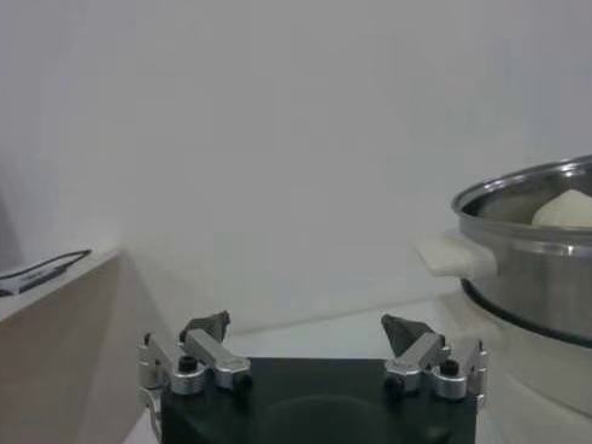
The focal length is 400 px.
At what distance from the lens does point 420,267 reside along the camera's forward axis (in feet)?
2.22

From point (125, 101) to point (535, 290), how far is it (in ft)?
2.16

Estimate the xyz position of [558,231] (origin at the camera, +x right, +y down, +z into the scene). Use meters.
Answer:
(0.155, 0.005, 0.234)

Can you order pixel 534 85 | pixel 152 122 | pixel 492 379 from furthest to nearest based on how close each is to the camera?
pixel 152 122
pixel 534 85
pixel 492 379

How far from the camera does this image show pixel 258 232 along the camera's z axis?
69.3 cm

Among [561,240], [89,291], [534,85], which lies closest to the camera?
[561,240]

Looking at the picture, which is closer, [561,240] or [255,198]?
[561,240]

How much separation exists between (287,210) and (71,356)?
0.53 meters

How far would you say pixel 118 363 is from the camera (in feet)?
2.53

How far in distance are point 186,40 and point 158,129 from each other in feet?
0.50

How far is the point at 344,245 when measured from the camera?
2.240 ft

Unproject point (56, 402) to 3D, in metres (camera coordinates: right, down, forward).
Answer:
(-0.496, 0.371, 0.805)

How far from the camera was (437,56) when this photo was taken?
2.005 feet

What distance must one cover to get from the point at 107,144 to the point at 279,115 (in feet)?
1.00

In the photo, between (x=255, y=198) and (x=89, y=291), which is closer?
(x=255, y=198)

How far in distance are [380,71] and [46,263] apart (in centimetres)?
62.3

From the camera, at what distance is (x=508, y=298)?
28.4 centimetres

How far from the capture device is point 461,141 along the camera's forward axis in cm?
63.2

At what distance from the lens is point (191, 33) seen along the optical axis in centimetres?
64.1

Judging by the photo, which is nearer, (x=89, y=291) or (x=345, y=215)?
(x=345, y=215)

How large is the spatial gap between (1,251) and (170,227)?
0.35m

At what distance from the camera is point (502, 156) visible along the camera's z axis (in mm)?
629

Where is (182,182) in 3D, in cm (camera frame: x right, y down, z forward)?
(-19.7, -6.8, 68.9)
